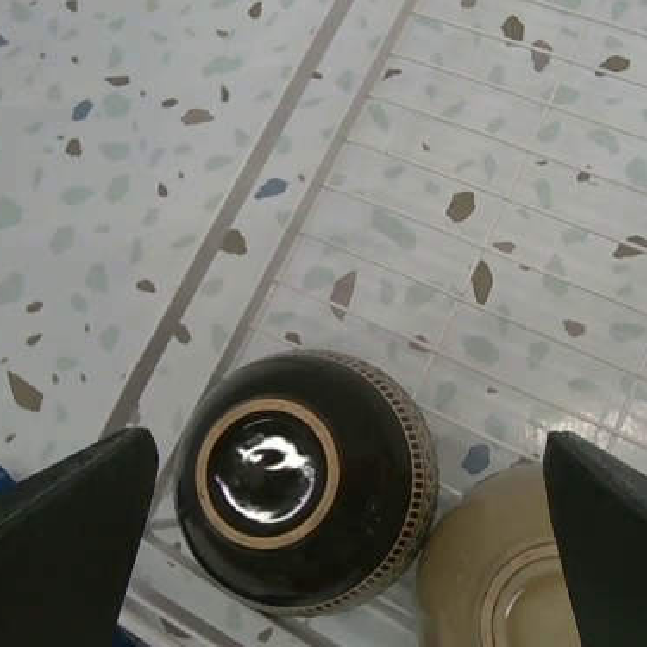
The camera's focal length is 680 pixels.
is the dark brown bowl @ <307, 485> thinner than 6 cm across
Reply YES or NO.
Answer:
NO
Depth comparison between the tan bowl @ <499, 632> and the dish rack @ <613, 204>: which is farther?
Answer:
The dish rack
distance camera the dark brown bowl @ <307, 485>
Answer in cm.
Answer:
Approx. 23.3 cm
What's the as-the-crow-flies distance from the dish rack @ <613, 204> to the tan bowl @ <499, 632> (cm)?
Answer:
Approx. 22.8 cm
